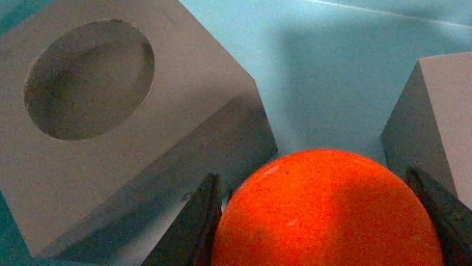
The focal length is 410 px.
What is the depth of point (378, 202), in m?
0.079
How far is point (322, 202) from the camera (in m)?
0.079
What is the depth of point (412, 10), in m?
0.238
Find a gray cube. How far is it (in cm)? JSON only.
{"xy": [104, 106], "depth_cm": 14.9}
